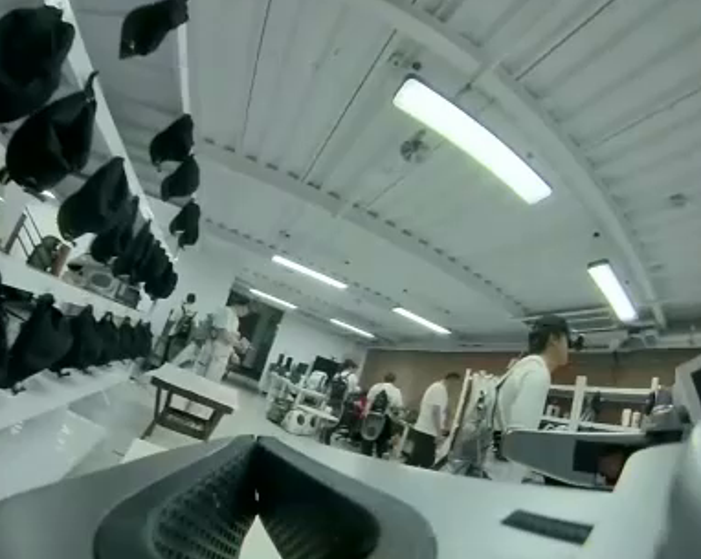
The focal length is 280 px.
The range from the camera to the point at (483,169) is 2.2 meters.
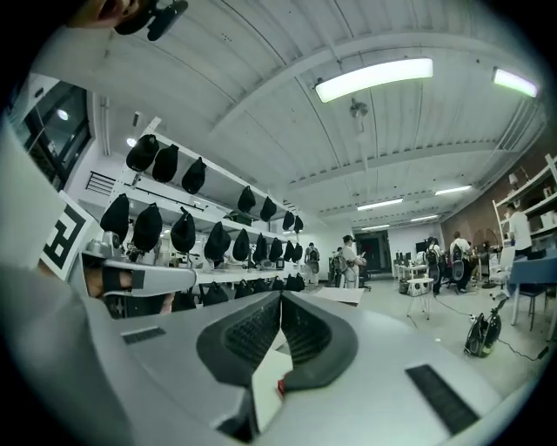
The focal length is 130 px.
The range from the camera to the point at (300,249) is 1.7 meters.
